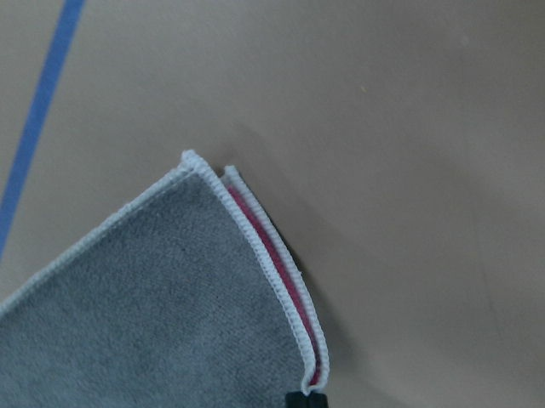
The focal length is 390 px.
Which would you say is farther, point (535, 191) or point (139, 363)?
point (139, 363)

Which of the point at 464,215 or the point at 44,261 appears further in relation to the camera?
the point at 44,261

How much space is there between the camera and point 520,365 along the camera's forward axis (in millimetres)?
181

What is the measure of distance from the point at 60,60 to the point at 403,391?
0.24 metres

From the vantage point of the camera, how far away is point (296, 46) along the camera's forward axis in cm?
17.0

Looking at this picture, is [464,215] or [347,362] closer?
[464,215]

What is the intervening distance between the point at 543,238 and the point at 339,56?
0.12 metres

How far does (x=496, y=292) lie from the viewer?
17.6 cm

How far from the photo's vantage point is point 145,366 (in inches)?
8.06

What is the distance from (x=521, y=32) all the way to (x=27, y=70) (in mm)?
226

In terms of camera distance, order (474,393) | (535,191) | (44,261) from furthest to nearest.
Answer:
(44,261), (474,393), (535,191)

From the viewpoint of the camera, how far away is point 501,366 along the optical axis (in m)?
0.18

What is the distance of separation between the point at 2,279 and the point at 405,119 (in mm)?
239

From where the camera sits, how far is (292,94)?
175 millimetres

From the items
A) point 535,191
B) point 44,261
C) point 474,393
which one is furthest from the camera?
point 44,261

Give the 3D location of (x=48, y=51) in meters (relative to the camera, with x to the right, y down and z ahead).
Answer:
(-0.111, -0.075, 0.194)

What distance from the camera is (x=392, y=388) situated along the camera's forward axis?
19.6 centimetres

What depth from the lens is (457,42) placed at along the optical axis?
15.7cm

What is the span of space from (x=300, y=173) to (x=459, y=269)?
0.08 m

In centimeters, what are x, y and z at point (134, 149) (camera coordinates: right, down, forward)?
(-6.9, -2.7, 19.5)

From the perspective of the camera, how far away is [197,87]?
18.3 centimetres

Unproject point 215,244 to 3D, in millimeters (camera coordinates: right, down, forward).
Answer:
(-27, 20, 185)
